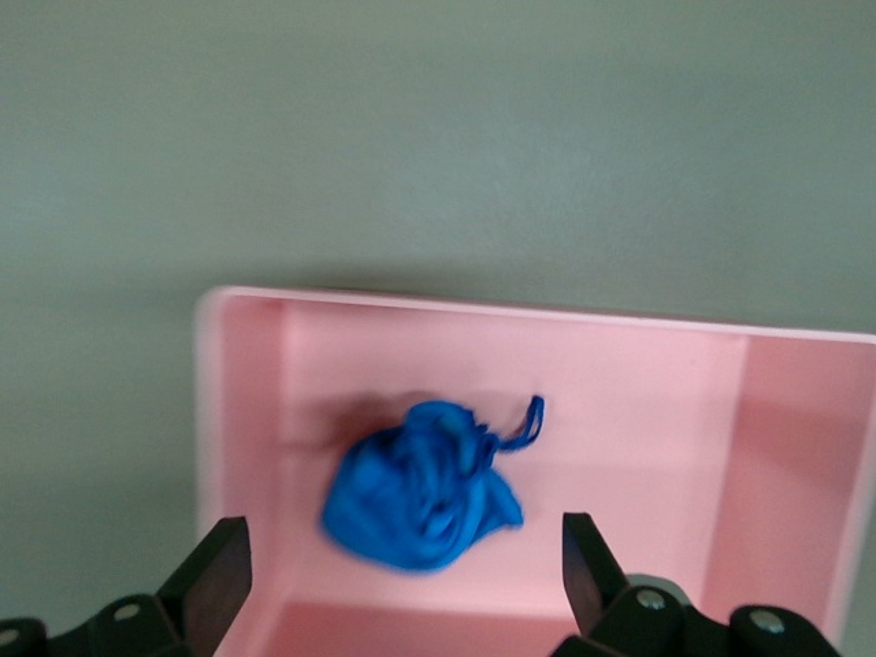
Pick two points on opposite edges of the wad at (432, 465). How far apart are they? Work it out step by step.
Physical size: about 10.6 cm
Opposite edges: (430, 401), (436, 570)
Apparent size = sqrt((436 - 430)^2 + (570 - 401)^2) = 169 px
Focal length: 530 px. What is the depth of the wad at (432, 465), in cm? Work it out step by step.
Distance = focal length * physical size / apparent size = 530 * 10.6 / 169 = 33.2 cm
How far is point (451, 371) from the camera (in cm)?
34.0
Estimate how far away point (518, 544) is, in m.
0.365
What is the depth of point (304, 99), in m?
0.309
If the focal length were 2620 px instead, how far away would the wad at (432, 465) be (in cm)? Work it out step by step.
Distance = focal length * physical size / apparent size = 2620 * 10.6 / 169 = 164.3 cm
